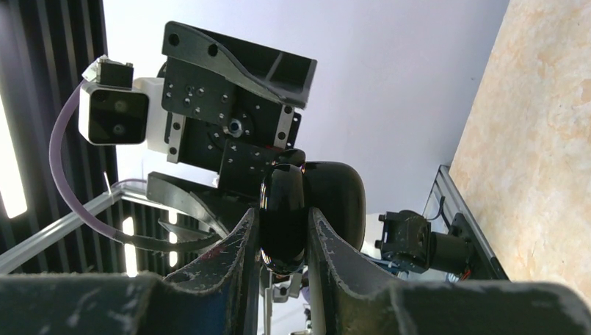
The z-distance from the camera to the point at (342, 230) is 0.158 m.
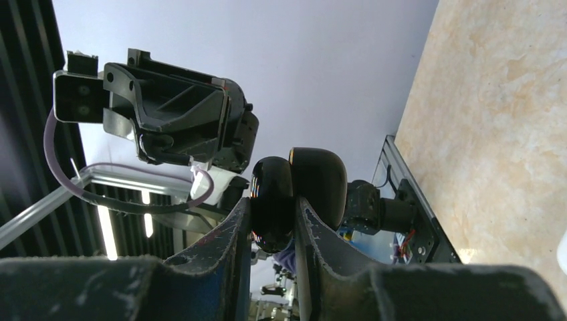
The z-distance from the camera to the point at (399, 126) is 0.720 m.
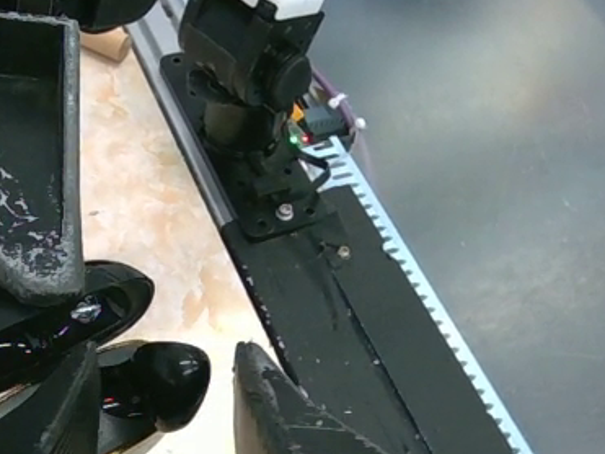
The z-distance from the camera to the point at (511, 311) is 0.555 m.
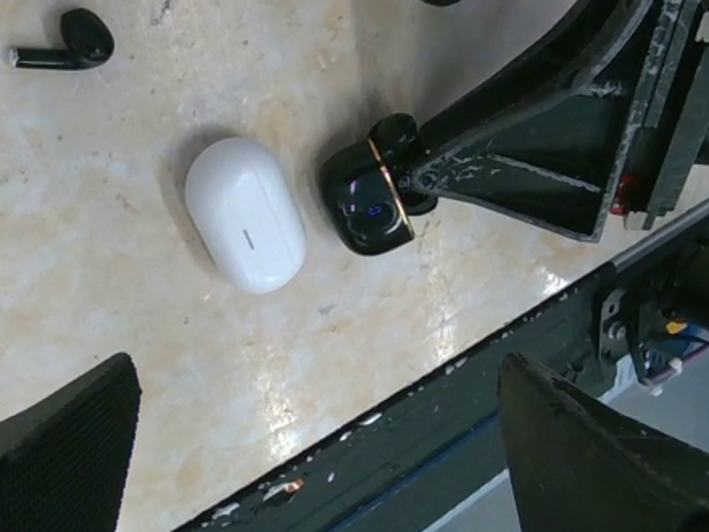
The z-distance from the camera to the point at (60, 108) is 0.230 m.
